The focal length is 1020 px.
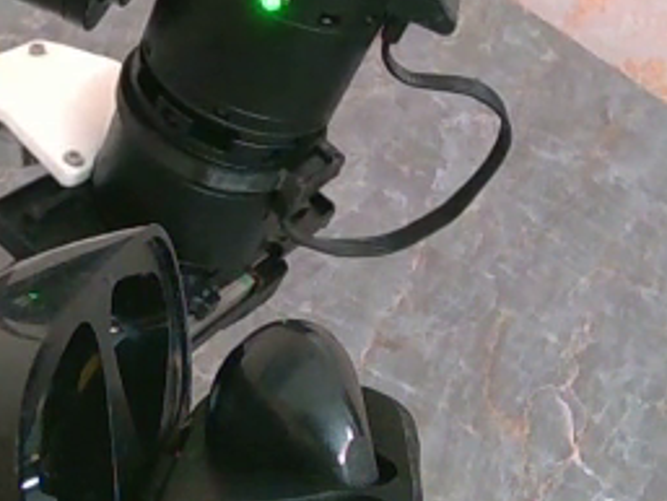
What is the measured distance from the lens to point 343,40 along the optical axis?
248mm

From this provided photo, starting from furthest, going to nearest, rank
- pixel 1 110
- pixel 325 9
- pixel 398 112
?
pixel 398 112, pixel 1 110, pixel 325 9

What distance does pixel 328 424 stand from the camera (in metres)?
0.081

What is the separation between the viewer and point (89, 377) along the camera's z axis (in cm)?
7.5

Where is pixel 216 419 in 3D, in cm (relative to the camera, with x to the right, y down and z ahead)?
(-1.0, 1.4, 8.3)

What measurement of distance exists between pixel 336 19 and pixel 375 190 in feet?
0.940

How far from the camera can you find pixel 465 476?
41.2 cm

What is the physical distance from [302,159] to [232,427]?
20.8cm

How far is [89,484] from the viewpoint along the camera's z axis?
0.072m

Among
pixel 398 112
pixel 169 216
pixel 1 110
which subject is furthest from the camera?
pixel 398 112

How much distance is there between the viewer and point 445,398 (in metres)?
0.438

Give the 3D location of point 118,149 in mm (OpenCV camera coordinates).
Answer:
(-61, -28, 282)

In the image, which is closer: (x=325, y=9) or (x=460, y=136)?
(x=325, y=9)

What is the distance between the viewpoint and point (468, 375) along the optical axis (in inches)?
17.85

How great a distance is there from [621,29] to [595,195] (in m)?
0.227

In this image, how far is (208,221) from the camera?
28.3cm

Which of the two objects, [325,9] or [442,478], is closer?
[325,9]

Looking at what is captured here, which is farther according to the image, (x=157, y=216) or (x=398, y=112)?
(x=398, y=112)

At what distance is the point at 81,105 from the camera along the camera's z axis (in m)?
0.322

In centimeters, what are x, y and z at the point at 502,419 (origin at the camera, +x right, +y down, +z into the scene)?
(7.1, 7.1, 44.1)

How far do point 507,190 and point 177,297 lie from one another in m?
0.484

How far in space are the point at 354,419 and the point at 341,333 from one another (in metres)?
0.362

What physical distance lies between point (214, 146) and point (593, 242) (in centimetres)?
33.9
